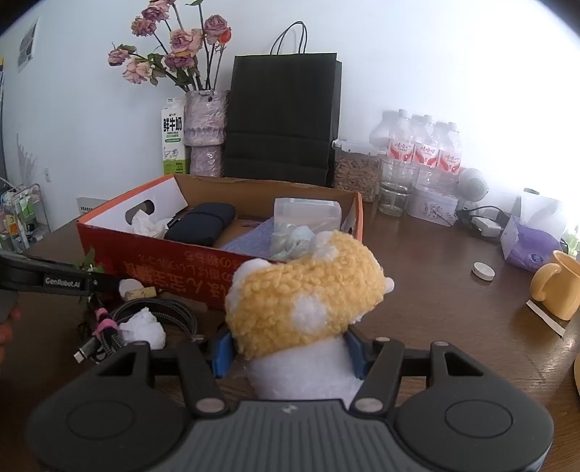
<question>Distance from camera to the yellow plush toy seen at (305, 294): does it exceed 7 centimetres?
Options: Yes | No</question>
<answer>Yes</answer>
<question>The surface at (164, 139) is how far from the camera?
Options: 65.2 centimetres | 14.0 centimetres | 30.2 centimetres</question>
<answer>65.2 centimetres</answer>
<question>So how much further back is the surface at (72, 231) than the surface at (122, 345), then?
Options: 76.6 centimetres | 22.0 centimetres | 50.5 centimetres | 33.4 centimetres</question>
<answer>22.0 centimetres</answer>
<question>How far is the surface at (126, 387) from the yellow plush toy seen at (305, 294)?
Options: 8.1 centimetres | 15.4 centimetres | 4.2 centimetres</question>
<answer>8.1 centimetres</answer>
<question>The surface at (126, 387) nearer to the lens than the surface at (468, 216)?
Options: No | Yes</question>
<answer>Yes</answer>
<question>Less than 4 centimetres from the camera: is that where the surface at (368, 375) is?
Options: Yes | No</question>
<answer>No</answer>
